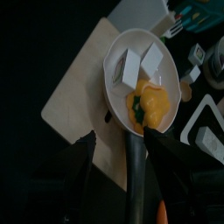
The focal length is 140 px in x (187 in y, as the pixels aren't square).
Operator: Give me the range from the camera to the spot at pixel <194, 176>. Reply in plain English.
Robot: From where the picture was taken, the spot at pixel <194, 176> is about 2.7 inches away.
